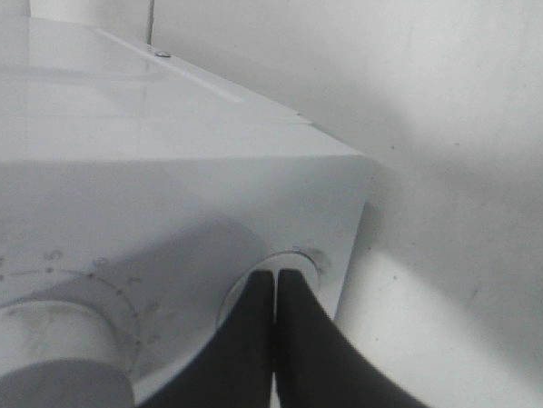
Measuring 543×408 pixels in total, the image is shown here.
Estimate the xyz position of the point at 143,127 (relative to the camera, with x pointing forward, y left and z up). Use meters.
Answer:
(0.115, 0.033, 0.019)

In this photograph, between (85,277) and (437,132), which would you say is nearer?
(85,277)

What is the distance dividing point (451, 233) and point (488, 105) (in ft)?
0.122

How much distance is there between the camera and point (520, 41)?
113 millimetres

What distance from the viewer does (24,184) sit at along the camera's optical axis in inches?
3.27

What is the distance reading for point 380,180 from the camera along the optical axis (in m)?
0.155

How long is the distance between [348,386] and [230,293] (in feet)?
0.185

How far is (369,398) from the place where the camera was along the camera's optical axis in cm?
6.6

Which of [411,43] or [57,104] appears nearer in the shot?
[57,104]

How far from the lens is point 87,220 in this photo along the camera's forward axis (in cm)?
9.2

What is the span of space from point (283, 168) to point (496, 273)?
0.064m

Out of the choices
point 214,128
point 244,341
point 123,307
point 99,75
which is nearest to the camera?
point 244,341

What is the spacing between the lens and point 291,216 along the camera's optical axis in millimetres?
123

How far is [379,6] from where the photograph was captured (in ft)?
0.492

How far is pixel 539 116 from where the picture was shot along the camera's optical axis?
11.1cm

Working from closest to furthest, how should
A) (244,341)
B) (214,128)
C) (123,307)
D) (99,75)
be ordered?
1. (244,341)
2. (123,307)
3. (214,128)
4. (99,75)

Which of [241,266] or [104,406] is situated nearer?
[104,406]

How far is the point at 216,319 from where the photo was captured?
0.123 meters

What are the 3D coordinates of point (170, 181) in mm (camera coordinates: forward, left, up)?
(99, 22, 5)

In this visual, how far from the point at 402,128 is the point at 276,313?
0.076 meters

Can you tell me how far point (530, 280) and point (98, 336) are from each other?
4.05 inches

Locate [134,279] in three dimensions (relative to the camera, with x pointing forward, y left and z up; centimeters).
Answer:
(10.3, 3.1, -1.7)
